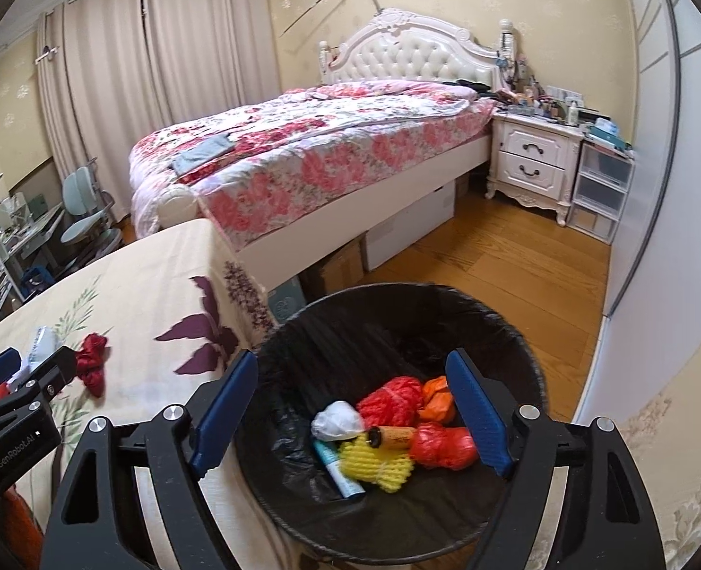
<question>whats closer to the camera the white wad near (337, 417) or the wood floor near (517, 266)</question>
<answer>the white wad</answer>
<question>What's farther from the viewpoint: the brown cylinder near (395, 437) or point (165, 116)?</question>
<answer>point (165, 116)</answer>
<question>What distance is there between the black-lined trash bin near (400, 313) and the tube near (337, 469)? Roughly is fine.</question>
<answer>19 centimetres</answer>
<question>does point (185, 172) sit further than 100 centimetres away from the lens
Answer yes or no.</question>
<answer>no</answer>
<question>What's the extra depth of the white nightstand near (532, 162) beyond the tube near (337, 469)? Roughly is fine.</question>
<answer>100 centimetres</answer>
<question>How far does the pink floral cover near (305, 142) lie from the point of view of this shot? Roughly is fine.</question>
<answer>72 centimetres</answer>
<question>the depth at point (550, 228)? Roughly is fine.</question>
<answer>132 centimetres</answer>
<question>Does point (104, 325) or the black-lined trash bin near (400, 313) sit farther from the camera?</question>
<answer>the black-lined trash bin near (400, 313)</answer>
